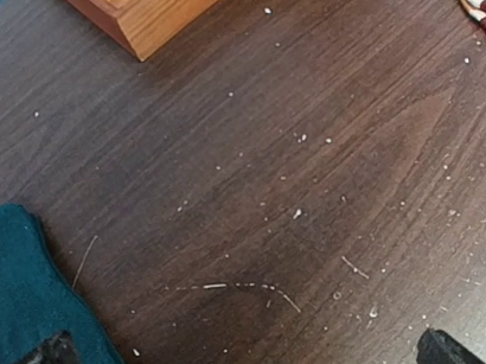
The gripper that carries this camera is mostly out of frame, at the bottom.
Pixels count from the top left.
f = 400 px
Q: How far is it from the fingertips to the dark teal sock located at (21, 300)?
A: 191 mm
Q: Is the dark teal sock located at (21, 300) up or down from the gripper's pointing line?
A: down
